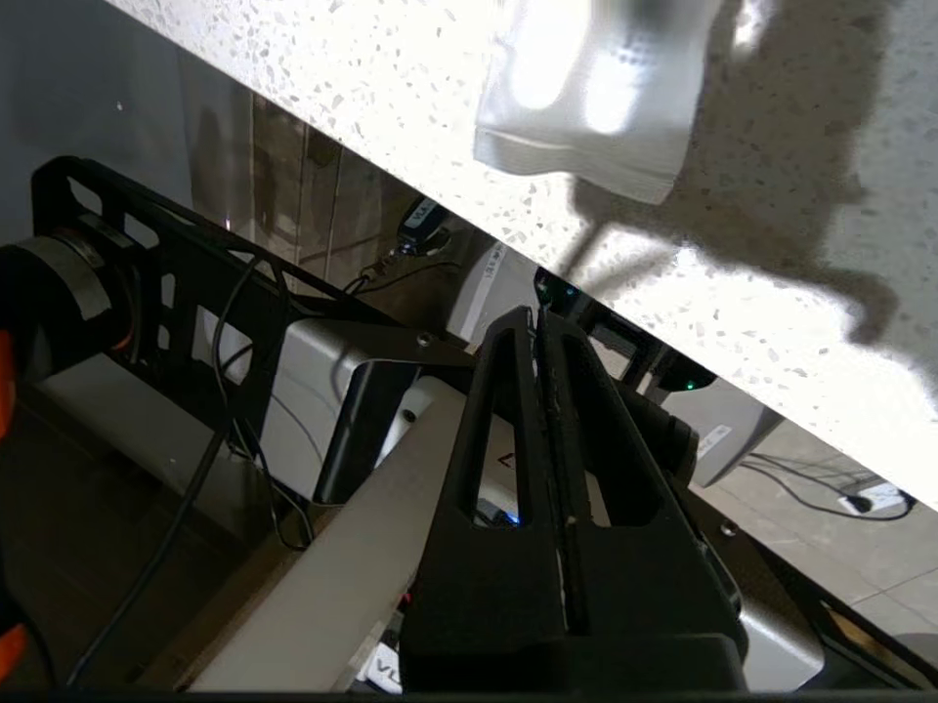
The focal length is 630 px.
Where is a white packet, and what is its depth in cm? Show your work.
Position in the image: (596, 66)
Edge pixels: (492, 60), (695, 104)
Size in pixels = sqrt((695 - 492)^2 + (104 - 60)^2) = 208 px
Real size: about 3.9 cm
Distance from the camera = focal length * real size / size in pixels = 630 * 3.9 / 208 = 11.8 cm
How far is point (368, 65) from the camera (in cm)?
20.9
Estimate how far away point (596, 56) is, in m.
0.109
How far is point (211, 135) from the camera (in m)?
0.640
